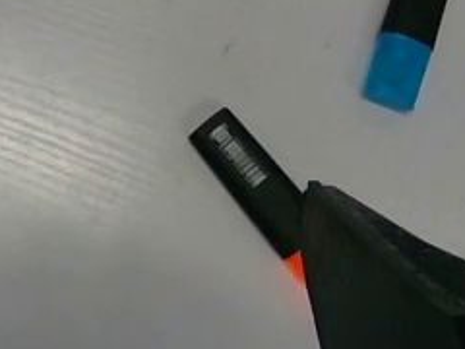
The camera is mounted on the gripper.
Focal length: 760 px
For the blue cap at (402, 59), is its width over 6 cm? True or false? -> false
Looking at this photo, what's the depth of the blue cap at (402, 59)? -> I'd estimate 36.5 cm.
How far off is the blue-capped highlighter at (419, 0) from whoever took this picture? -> I'd say 37.0 cm.
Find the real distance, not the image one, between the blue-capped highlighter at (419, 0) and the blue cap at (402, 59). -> About 3.1 cm apart.
